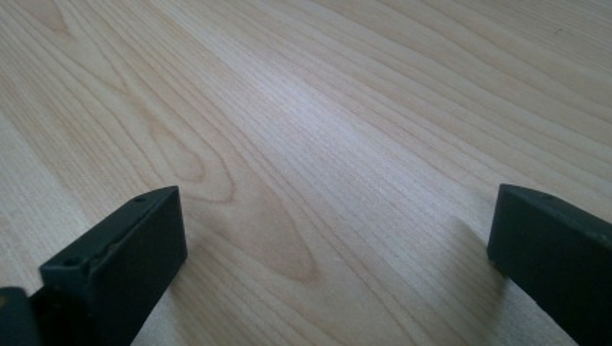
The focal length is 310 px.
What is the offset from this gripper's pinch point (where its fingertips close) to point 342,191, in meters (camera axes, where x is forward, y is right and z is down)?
(-0.007, 0.004, -0.003)

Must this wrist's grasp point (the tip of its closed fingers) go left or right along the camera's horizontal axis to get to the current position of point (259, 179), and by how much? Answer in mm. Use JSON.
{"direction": "left", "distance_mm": 25}

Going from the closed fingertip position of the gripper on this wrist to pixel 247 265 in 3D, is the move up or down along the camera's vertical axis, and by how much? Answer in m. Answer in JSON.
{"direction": "down", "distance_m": 0.019}

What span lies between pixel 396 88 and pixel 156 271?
4.13 inches

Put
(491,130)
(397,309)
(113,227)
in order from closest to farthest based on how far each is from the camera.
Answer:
(113,227) < (397,309) < (491,130)

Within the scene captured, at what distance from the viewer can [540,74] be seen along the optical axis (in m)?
0.128

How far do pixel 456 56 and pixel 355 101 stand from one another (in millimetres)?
51

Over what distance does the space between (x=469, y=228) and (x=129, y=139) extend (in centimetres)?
12.2

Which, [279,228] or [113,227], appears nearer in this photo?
[113,227]

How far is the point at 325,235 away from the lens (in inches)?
3.86

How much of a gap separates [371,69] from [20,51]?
15.2 cm

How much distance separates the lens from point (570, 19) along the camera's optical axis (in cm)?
14.3

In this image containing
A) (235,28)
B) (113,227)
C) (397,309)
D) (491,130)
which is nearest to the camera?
(113,227)

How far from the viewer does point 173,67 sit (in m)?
0.130

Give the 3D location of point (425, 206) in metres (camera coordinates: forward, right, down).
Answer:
(0.102, 0.039, 0.011)

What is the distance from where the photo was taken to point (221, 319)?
0.287 feet

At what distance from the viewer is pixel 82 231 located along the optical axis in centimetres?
9.9

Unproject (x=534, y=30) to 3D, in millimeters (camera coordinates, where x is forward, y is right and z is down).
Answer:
(140, 103, -64)

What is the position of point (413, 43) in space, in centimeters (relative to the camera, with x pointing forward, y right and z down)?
(13.6, 4.8, -5.7)

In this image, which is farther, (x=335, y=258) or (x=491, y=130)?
(x=491, y=130)

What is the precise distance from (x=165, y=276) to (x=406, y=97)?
0.103 metres

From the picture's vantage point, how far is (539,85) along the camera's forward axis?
125 mm

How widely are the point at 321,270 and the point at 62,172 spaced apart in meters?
0.095

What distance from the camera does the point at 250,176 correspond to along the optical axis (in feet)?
0.352

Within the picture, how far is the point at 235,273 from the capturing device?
9.3cm

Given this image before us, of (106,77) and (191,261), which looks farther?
(106,77)

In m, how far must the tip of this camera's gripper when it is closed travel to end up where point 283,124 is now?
0.032
